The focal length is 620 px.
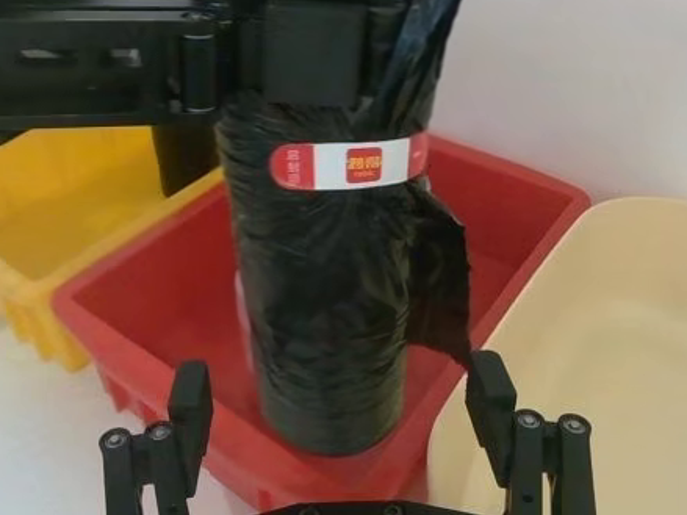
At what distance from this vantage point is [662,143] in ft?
1.128

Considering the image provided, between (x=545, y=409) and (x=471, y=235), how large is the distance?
0.129 m

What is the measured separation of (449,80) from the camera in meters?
0.411

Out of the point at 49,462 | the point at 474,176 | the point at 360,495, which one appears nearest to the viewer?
the point at 360,495

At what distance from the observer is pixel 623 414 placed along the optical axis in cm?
32.0

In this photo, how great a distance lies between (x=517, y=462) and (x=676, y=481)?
21.8cm

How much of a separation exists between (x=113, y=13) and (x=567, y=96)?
312 millimetres

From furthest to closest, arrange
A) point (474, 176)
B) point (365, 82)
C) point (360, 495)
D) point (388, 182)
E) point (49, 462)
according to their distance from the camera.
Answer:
1. point (474, 176)
2. point (49, 462)
3. point (360, 495)
4. point (388, 182)
5. point (365, 82)

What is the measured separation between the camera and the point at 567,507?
11.3cm

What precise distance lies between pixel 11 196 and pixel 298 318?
13.64 inches

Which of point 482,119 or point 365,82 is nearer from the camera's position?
point 365,82

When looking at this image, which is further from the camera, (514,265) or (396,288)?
(514,265)

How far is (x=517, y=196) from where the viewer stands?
37.3 cm

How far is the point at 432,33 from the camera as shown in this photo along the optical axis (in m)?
0.110

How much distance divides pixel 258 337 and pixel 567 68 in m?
0.276

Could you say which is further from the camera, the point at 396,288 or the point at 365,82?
the point at 396,288

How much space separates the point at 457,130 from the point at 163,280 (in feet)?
0.736

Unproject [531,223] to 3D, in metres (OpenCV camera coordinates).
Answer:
(0.112, -0.021, 0.374)

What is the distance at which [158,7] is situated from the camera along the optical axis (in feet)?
0.384

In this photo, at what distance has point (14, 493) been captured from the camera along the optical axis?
27.9 centimetres

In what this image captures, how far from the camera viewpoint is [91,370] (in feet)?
1.065

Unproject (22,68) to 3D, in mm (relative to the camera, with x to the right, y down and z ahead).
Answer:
(-58, -34, 107)

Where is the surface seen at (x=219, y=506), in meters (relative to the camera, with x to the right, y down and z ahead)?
(-0.056, 0.112, 0.276)
